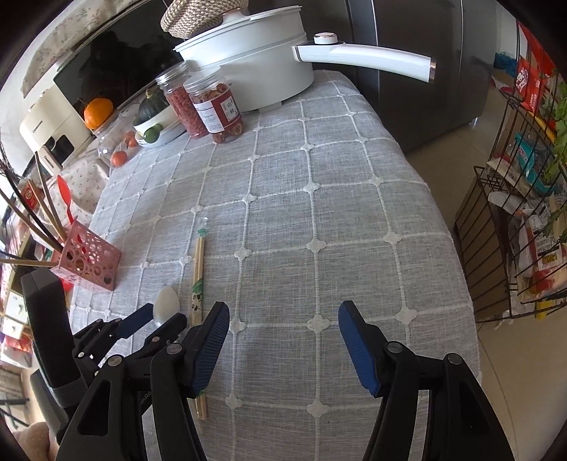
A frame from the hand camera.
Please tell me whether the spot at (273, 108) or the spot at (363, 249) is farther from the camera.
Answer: spot at (273, 108)
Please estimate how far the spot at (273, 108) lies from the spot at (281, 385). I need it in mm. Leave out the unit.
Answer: 391
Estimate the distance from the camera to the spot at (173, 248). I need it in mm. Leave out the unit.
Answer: 242
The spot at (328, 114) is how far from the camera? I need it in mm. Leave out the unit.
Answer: 282
